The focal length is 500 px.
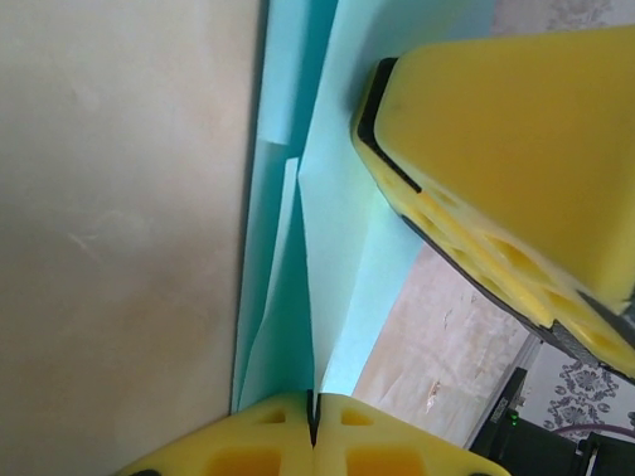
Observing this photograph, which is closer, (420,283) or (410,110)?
(410,110)

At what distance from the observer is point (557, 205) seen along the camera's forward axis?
6.2 cm

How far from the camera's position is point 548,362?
70.0cm

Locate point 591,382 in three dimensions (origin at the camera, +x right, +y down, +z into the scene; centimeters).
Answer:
(37.2, 19.6, 67.2)

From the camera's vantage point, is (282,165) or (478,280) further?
(478,280)

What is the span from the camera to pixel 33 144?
0.043m

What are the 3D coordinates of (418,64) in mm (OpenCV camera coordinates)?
(15, -25, 71)

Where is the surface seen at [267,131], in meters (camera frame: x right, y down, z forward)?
(-0.007, -0.014, 0.067)

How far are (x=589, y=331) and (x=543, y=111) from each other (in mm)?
37

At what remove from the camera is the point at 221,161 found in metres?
0.063

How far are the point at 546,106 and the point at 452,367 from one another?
0.600 feet

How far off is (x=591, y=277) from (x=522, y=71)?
28 mm

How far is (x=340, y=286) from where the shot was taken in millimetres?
96

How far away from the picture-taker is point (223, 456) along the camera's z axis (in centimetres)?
7.0

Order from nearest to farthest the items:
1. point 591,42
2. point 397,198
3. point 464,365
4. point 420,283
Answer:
point 591,42
point 397,198
point 420,283
point 464,365

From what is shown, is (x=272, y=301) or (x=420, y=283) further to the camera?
(x=420, y=283)

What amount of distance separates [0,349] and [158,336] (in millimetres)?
20

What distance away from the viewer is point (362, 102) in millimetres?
80

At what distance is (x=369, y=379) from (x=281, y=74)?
0.308 ft

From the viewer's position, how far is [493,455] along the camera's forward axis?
401 millimetres

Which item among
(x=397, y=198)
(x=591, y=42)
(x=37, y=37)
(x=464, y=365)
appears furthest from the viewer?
(x=464, y=365)

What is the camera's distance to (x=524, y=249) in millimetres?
66

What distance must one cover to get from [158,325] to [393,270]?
0.069 meters
